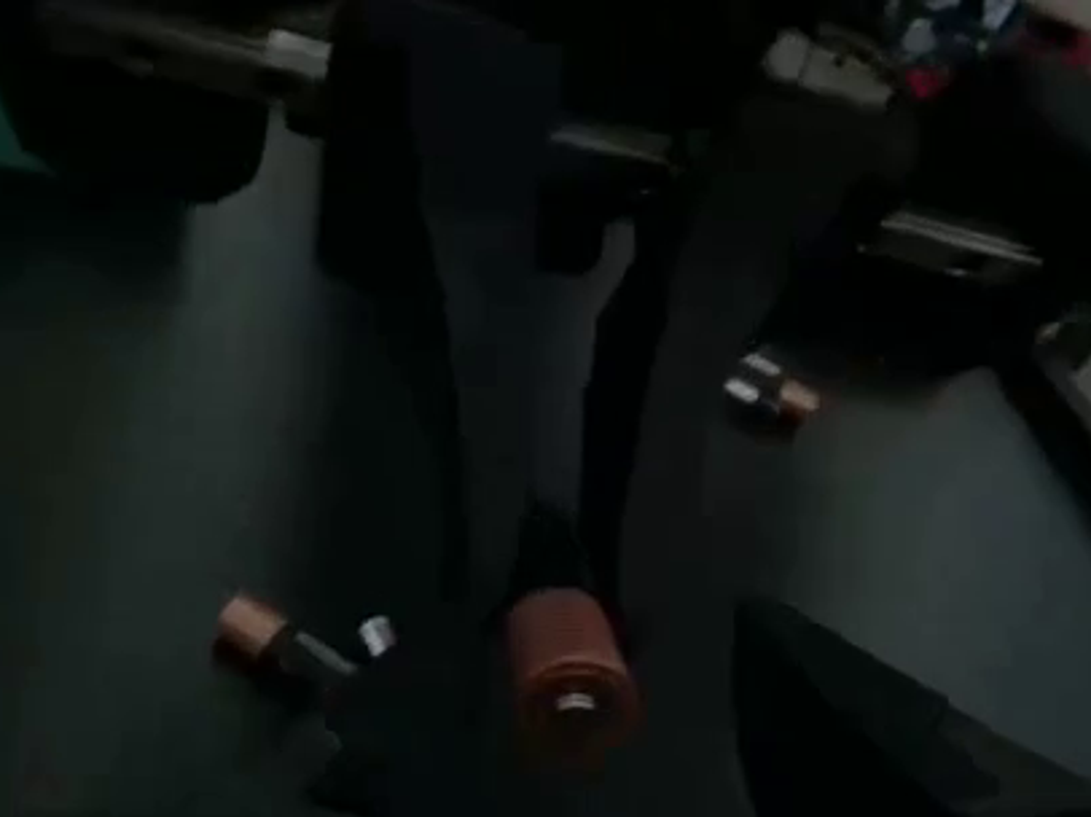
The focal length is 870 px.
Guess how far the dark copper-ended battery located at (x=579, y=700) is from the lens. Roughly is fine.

roughly 4 in

